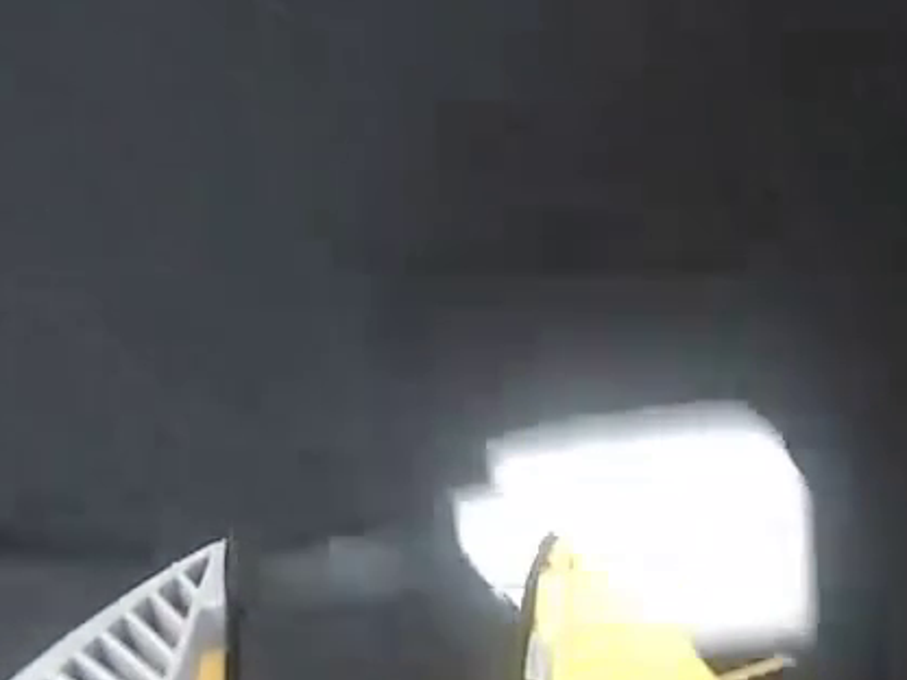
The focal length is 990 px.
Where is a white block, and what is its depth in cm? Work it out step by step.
Location: (648, 515)
Edge pixels: (457, 535), (812, 525)
Span in pixels = √((812 − 457)² + (535 − 525)²) = 355 px
Real span ≈ 6.7 cm
Distance from the camera = focal length × real span ÷ span in pixels = 990 × 6.7 ÷ 355 = 18.7 cm
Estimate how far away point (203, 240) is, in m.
0.17
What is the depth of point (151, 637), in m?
0.11
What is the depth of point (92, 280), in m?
0.17
